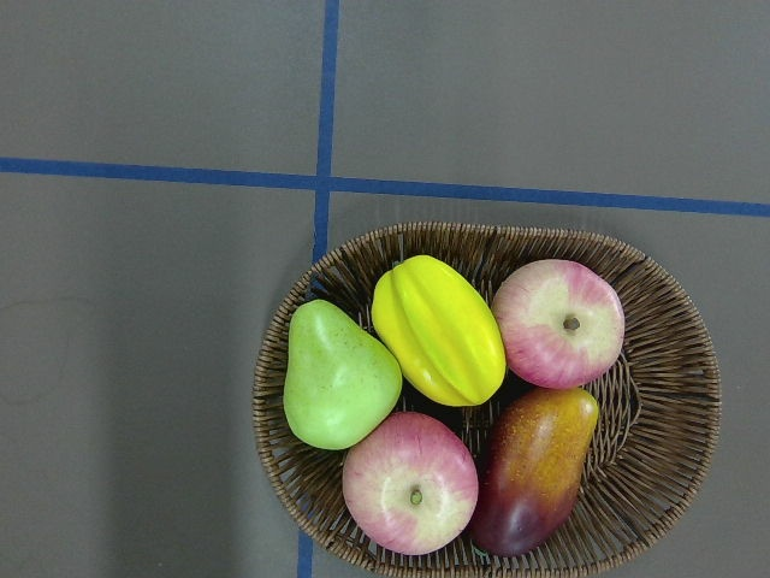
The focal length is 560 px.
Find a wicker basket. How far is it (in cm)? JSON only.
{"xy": [656, 434], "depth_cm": 39.6}
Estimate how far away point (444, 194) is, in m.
0.407
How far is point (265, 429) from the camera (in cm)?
35.4
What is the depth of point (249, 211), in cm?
39.4
